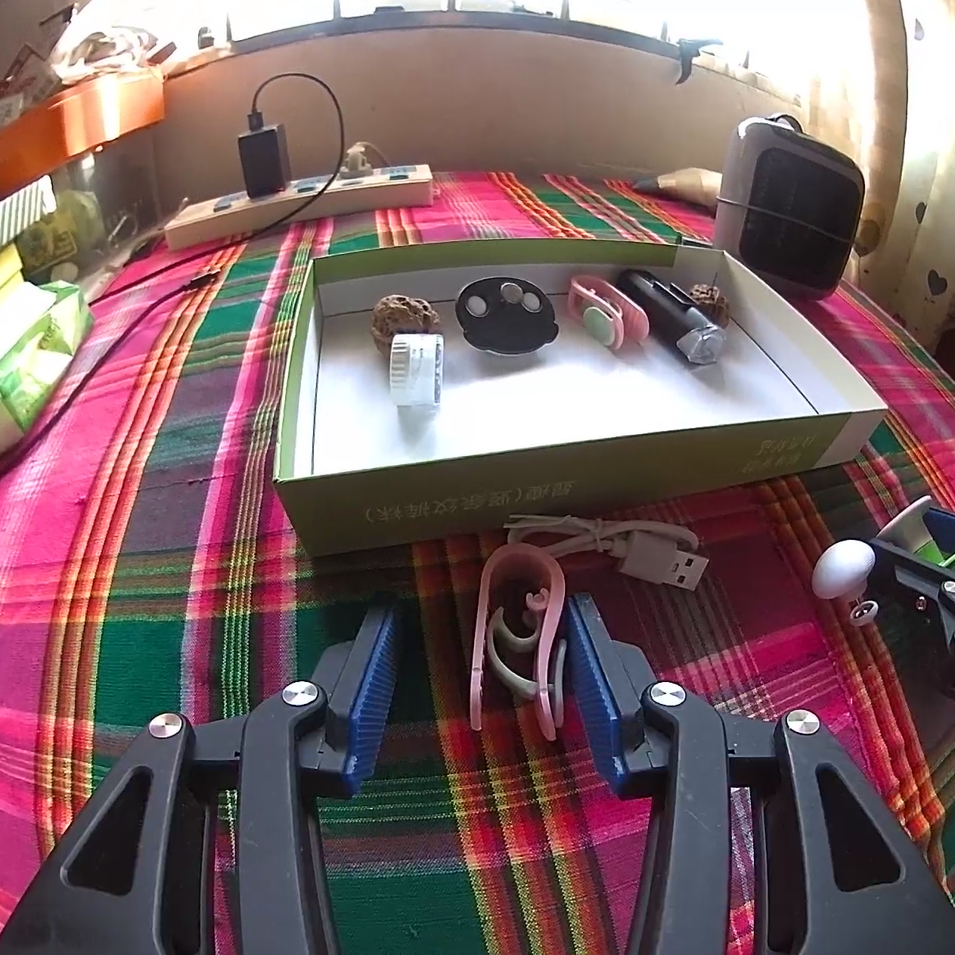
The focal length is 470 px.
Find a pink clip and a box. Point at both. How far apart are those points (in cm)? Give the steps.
Pink clip: at (521, 560), depth ≈ 12.8 cm
Box: at (458, 479), depth ≈ 12.1 cm
Difference in the image plane ≈ 2.8 cm
Depth difference = 12.8 - 12.1 = 0.7 cm
Total distance = √(difference in the image plane² + depth difference²) = √(2.8² + 0.7²) = 2.9 cm
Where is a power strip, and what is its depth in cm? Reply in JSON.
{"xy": [391, 185], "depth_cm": 33.7}
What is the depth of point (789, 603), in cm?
13.1
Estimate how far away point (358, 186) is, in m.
0.333
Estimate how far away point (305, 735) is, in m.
0.071
